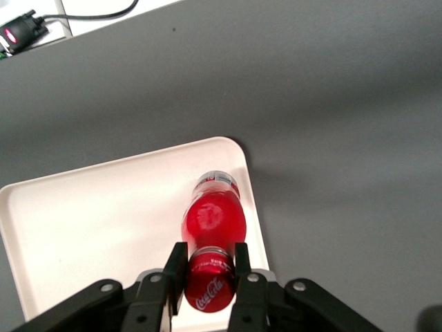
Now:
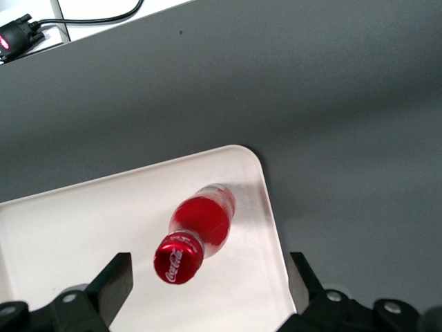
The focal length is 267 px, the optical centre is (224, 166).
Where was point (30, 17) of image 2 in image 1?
[34, 12]
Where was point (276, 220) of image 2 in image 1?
[257, 206]
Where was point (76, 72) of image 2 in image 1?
[77, 65]
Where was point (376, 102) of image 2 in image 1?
[355, 100]
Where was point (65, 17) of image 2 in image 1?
[67, 13]
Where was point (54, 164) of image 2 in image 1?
[59, 150]
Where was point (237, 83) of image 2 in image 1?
[225, 79]
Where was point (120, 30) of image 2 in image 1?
[118, 27]
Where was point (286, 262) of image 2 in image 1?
[266, 244]
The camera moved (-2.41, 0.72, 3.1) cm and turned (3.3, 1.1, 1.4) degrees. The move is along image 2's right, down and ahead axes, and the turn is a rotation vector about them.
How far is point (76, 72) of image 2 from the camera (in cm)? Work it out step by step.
Match in image 1: (77, 65)
Lens distortion: small
With the camera's turn undone = (77, 65) rotated by (-3.3, -1.1, -1.4) degrees = (71, 85)
Disparity in y = 85 - 72 = 13 px
Pixels from centre = 85 - 166 = -81 px
Depth = (focal length * move down - pixels from centre * move ahead) / disparity = (267 * 0.72 - (-81) * 3.1) / 13 = (192.24 - (-251.1)) / 13 = 443.34 / 13 = 34.1 cm
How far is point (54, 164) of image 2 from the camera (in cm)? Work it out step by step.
Match in image 1: (59, 150)
Lens distortion: small
With the camera's turn undone = (59, 150) rotated by (-3.3, -1.1, -1.4) degrees = (52, 169)
Disparity in y = 169 - 164 = 5 px, too small to triangulate
Estimated depth: about 34.8 cm
